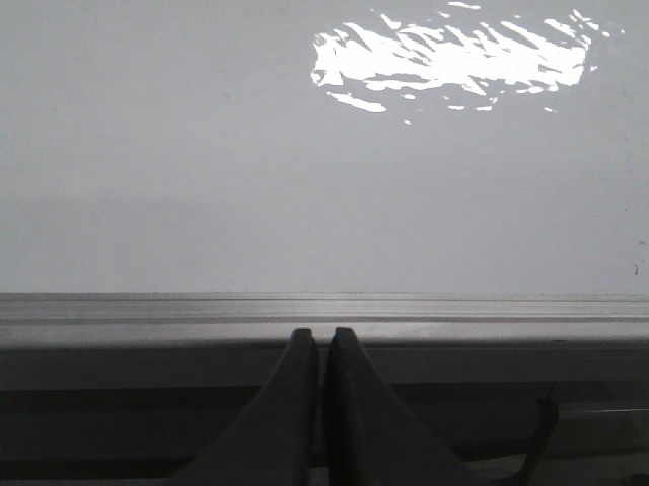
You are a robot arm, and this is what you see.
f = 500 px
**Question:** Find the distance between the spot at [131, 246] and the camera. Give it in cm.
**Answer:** 18

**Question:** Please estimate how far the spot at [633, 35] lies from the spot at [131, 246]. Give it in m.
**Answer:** 0.23

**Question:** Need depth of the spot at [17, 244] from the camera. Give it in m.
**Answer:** 0.18

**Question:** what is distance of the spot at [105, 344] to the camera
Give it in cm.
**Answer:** 15

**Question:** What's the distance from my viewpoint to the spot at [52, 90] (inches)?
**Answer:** 7

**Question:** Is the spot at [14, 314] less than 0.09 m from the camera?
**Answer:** No

